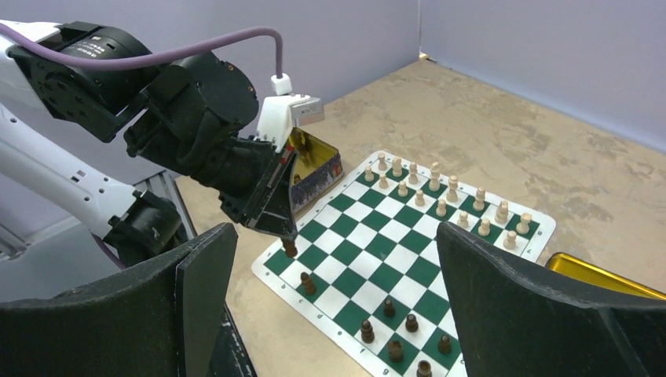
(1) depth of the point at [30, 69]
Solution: Roughly 25.4 centimeters.
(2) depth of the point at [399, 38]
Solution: Roughly 90.5 centimeters.
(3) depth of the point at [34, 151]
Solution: Roughly 38.7 centimeters.
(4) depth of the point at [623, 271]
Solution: Roughly 43.0 centimeters.
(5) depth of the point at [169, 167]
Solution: Roughly 31.1 centimeters.
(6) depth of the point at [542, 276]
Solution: Roughly 8.5 centimeters.
